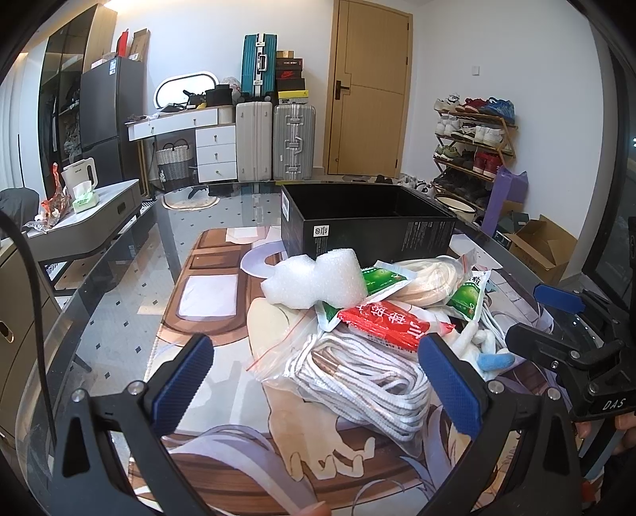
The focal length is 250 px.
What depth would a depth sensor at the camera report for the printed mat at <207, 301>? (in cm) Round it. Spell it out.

twenty-one centimetres

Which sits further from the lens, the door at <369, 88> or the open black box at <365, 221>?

the door

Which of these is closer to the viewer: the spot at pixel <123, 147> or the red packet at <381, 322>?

the red packet at <381, 322>

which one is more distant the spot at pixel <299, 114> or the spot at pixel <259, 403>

the spot at pixel <299, 114>

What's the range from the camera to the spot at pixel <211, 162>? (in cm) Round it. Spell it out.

one hundred seventy-nine centimetres

